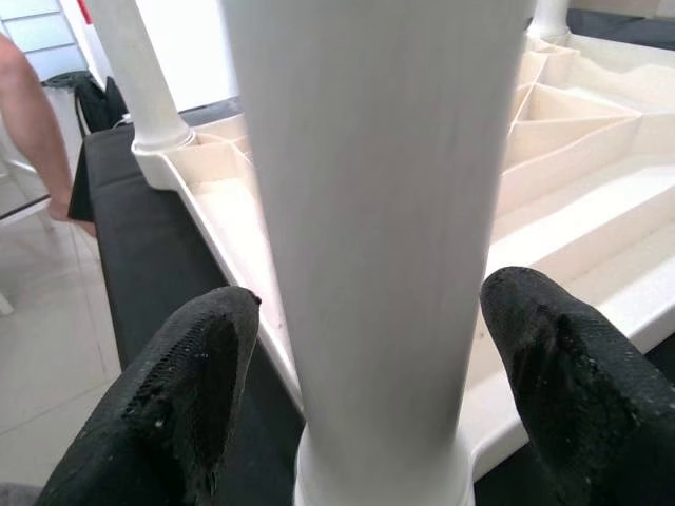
The z-distance from the camera to the spot at pixel (654, 228) is 9.2 inches.
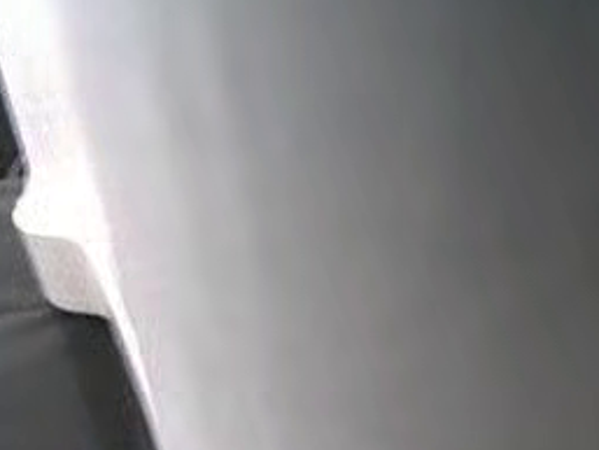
The z-distance from the camera to the spot at pixel (266, 404) is 2.1 inches.
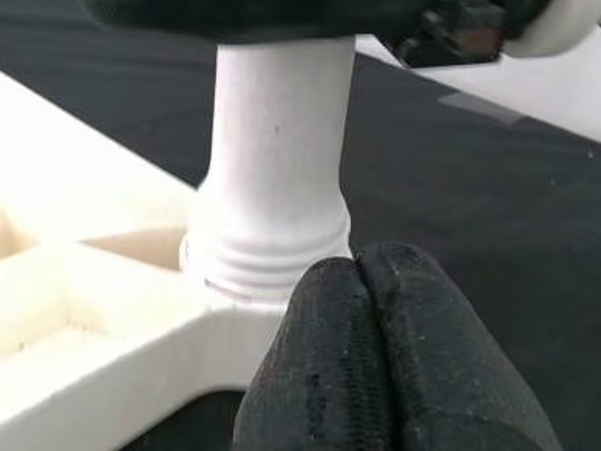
The z-distance from the camera to the spot at pixel (170, 403) is 7.6 inches.
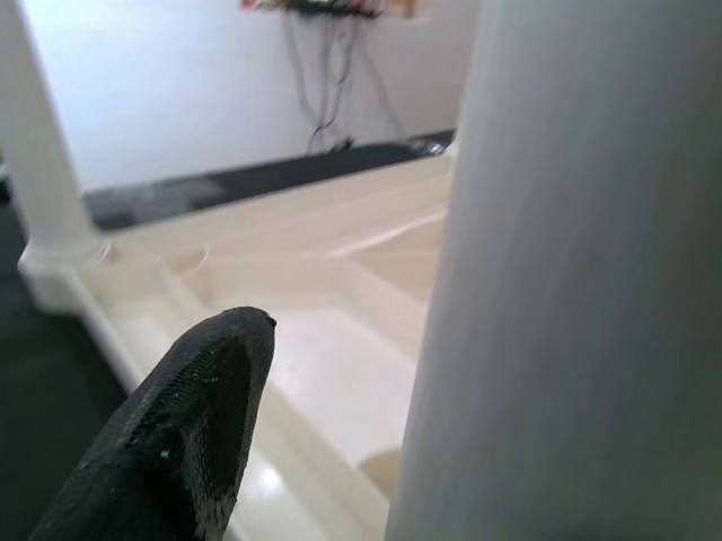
The z-distance from the camera to the spot at pixel (179, 344) is 3.2 inches.
